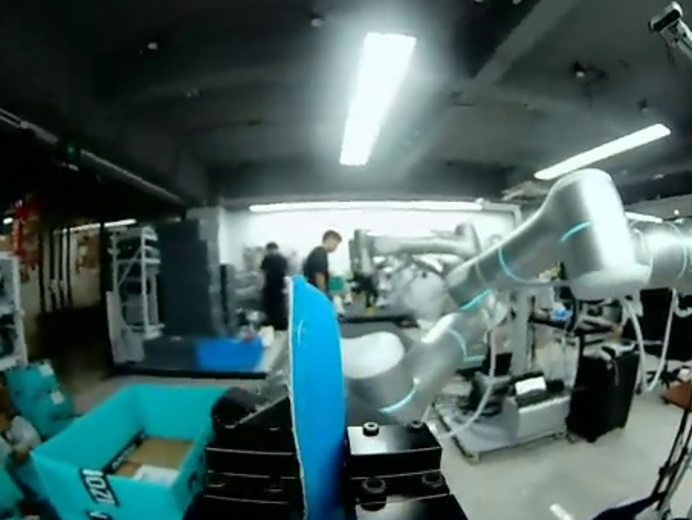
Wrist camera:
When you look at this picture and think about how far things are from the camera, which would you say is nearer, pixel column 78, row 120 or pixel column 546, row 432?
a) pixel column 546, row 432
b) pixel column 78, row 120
a) pixel column 546, row 432
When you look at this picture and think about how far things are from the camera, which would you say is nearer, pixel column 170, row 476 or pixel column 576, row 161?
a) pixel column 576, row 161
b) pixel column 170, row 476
b) pixel column 170, row 476
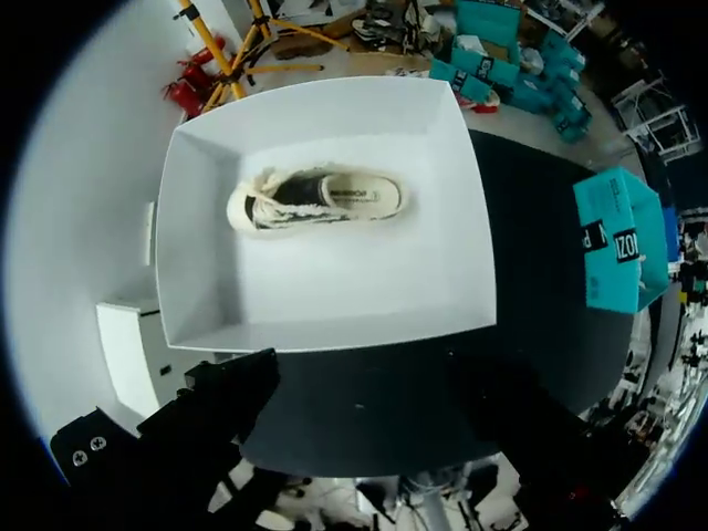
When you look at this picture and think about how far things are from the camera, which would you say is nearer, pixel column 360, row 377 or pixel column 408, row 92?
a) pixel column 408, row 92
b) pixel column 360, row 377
a) pixel column 408, row 92
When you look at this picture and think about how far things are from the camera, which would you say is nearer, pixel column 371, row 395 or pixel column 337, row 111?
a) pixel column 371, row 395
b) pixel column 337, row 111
b) pixel column 337, row 111
